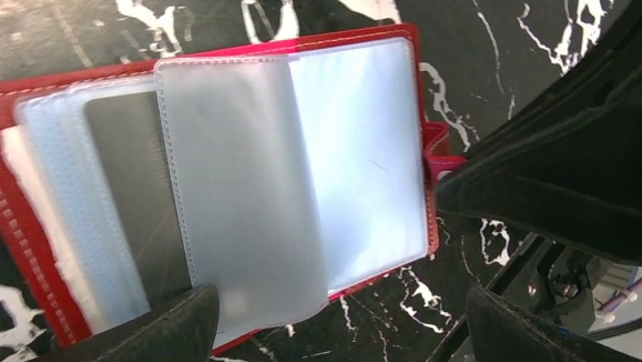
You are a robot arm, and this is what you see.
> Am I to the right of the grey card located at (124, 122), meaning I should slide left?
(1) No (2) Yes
2
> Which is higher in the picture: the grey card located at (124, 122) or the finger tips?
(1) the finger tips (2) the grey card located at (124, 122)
2
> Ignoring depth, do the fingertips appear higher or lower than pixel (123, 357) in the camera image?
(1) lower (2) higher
2
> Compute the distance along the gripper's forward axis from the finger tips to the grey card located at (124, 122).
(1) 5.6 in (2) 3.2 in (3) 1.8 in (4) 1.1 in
4
